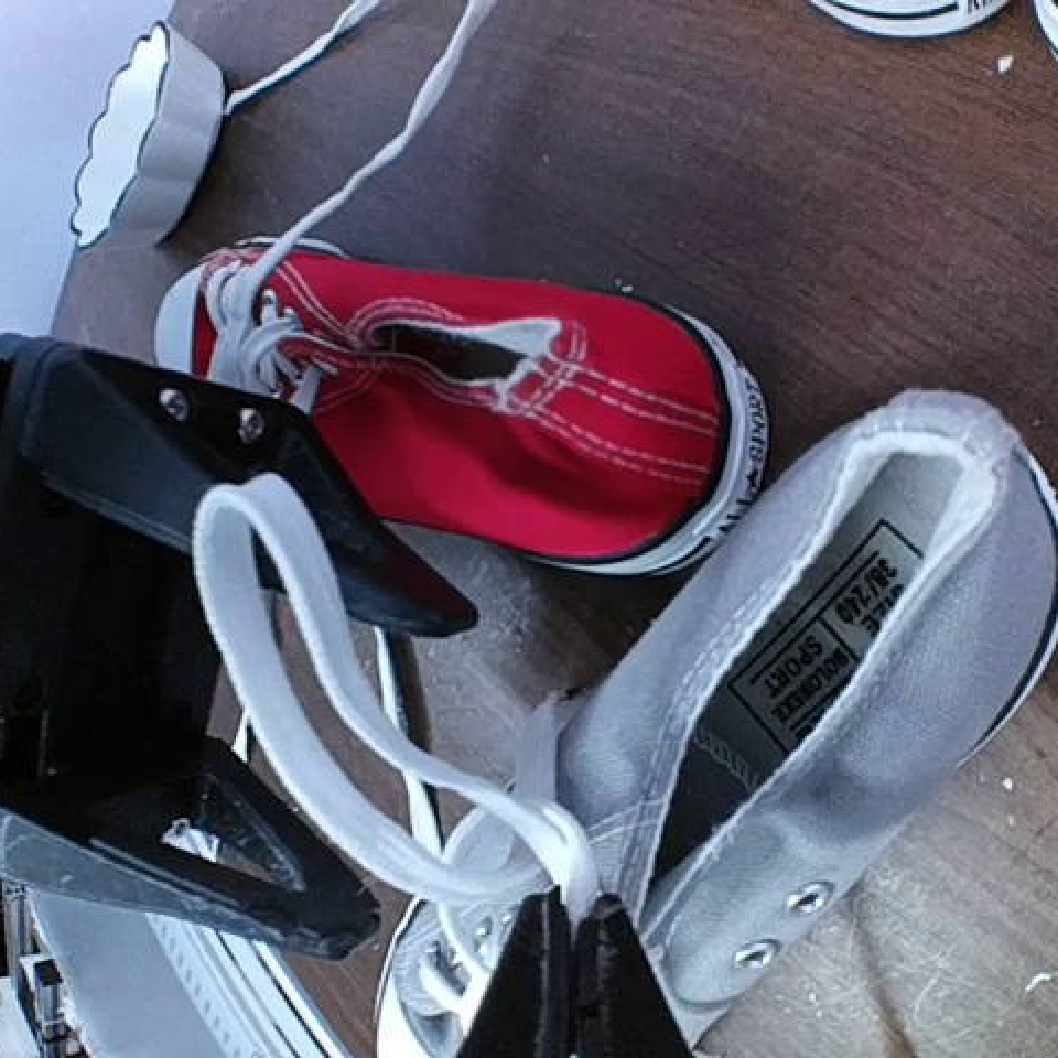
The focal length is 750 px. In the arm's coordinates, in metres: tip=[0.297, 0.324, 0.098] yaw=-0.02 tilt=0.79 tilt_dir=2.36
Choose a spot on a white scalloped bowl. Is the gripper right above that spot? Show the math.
White scalloped bowl: at (157, 126)
Spot straight below the gripper: (659, 873)
Offset right in the image ≈ -0.269 m
Offset up in the image ≈ 0.276 m
Image right, in the arm's axes = (cos(yaw), sin(yaw)) = (cos(-0.02), sin(-0.02)) = (1.000, -0.020)
Image up, in the arm's axes = (-sin(yaw), cos(yaw)) = (0.020, 1.000)
Move = offset right * image right + offset up * image up = -0.269 * (1.000, -0.020) + 0.276 * (0.020, 1.000) = (-0.263, 0.281) m
New position = tip + move = (0.297, 0.324) + (-0.263, 0.281) = (0.034, 0.605) m
Distance to move = sqrt((-0.263)^2 + 0.281^2) = 0.385 m
Lined up (within 0.02 m)? 0.385 >= 0.02, so no
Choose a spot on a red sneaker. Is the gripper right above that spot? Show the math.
Red sneaker: at (574, 428)
Spot straight below the gripper: (659, 873)
Offset right in the image ≈ -0.011 m
Offset up in the image ≈ 0.072 m
Image right, in the arm's axes = (cos(yaw), sin(yaw)) = (cos(-0.02), sin(-0.02)) = (1.000, -0.020)
Image up, in the arm's axes = (-sin(yaw), cos(yaw)) = (0.020, 1.000)
Move = offset right * image right + offset up * image up = -0.011 * (1.000, -0.020) + 0.072 * (0.020, 1.000) = (-0.010, 0.072) m
New position = tip + move = (0.297, 0.324) + (-0.010, 0.072) = (0.287, 0.396) m
Distance to move = sqrt((-0.010)^2 + 0.072^2) = 0.073 m
Lined up (within 0.02 m)? 0.073 >= 0.02, so no
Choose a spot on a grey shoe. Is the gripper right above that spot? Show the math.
Grey shoe: at (871, 662)
Spot straight below the gripper: (659, 873)
Offset right in the image ≈ 0.033 m
Offset up in the image ≈ 0.036 m
Image right, in the arm's axes = (cos(yaw), sin(yaw)) = (cos(-0.02), sin(-0.02)) = (1.000, -0.020)
Image up, in the arm's axes = (-sin(yaw), cos(yaw)) = (0.020, 1.000)
Move = offset right * image right + offset up * image up = 0.033 * (1.000, -0.020) + 0.036 * (0.020, 1.000) = (0.034, 0.035) m
New position = tip + move = (0.297, 0.324) + (0.034, 0.035) = (0.331, 0.359) m
Distance to move = sqrt(0.034^2 + 0.035^2) = 0.049 m
Lined up (within 0.02 m)? 0.049 >= 0.02, so no
